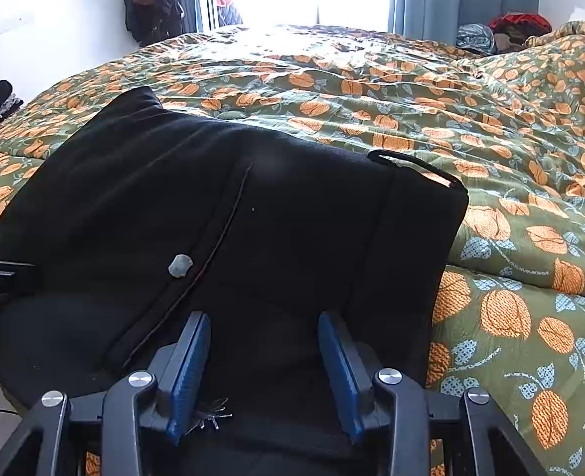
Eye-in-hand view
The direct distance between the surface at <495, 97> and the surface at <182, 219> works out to 751 millimetres.
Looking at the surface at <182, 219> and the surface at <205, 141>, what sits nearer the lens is the surface at <182, 219>.
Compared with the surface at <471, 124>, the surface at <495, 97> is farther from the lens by 183 millimetres.
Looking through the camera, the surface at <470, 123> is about 373 millimetres away.
